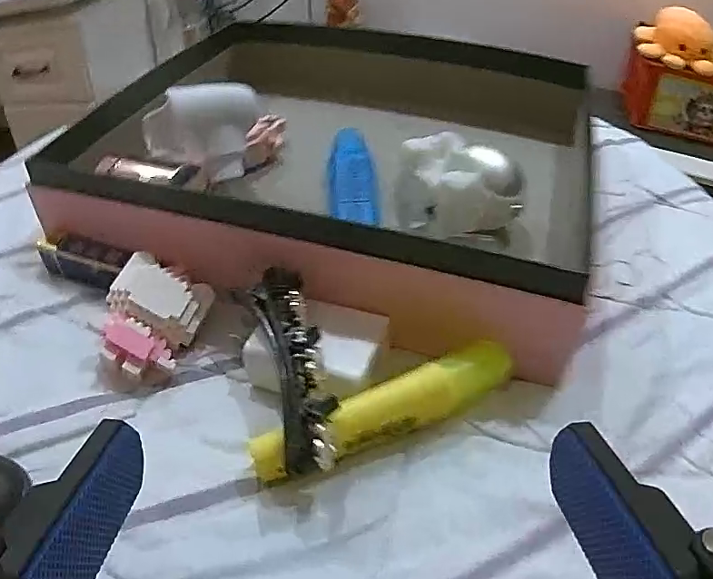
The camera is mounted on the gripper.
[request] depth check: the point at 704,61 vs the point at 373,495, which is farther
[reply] the point at 704,61
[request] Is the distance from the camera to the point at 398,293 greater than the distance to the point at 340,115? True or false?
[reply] false
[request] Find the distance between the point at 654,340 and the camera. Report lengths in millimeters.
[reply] 237mm
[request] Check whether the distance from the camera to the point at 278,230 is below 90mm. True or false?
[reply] false
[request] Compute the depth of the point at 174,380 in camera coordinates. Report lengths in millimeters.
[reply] 227mm
